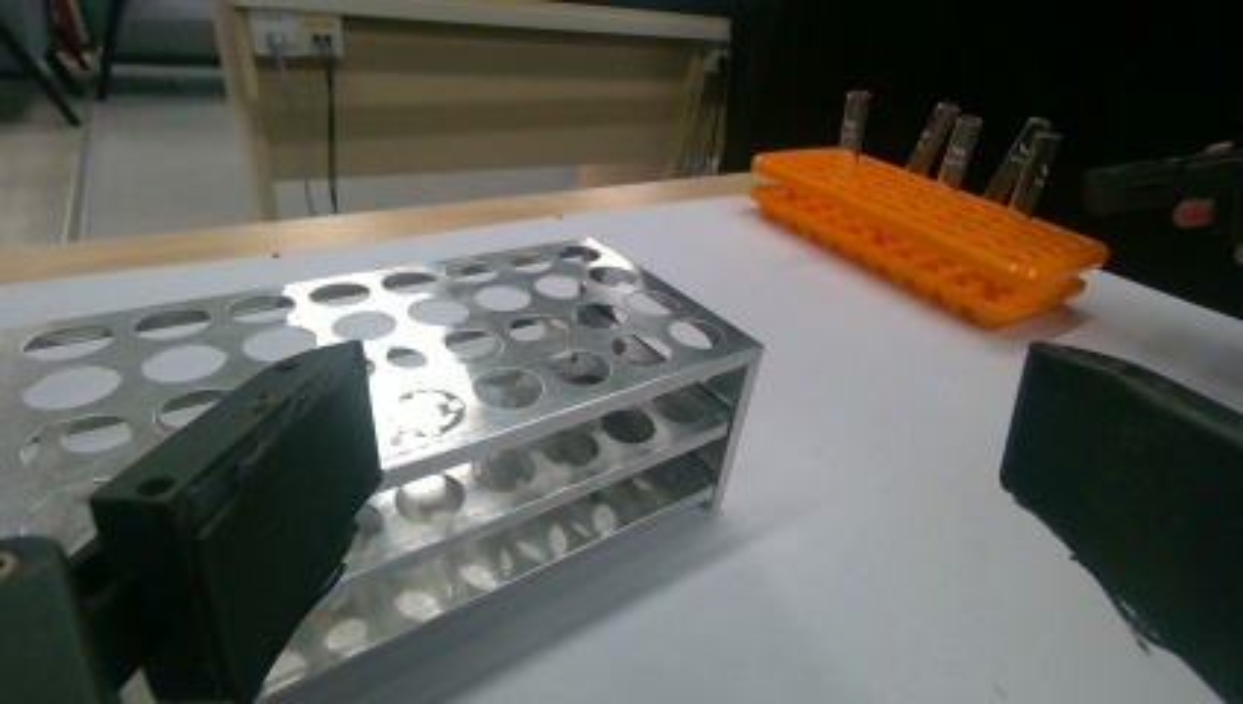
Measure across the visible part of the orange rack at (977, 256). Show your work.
Physical size ≈ 23.5 cm
Opposite edges: (774, 183), (1073, 296)
Size in the image = √((1073 − 774)² + (296 − 183)²) = 320 px
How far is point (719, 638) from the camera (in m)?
0.20
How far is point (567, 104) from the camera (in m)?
1.70
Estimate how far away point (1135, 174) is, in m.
0.38
